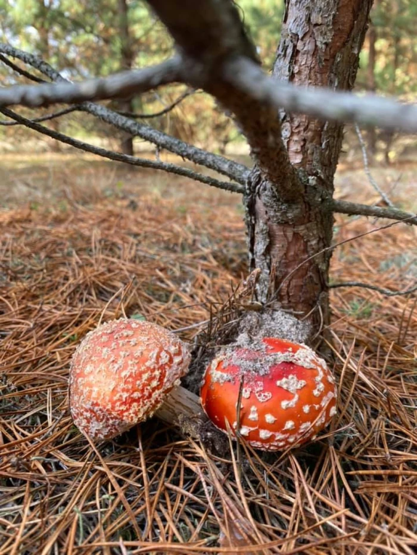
### Measure the width of the red fly agaric mushroom at (269, 393) from the image. [millimetres] Roughly is fine. Tell me briefly.
Looks like 85mm.

### Grasp planning: width of the bare branch at (369, 171)? [millimetres] Roughly is fine. Answer in a sentence.
It measures about 5mm.

### The red fly agaric mushroom at (269, 393) or the bare branch at (369, 171): which one is farther away from the camera? Answer in a sentence.
The bare branch is the more distant one.

### Find the distance between the mushroom stem and the camera. [millimetres] Roughly is fine. Answer in a sentence.
The mushroom stem sits about 349mm away.

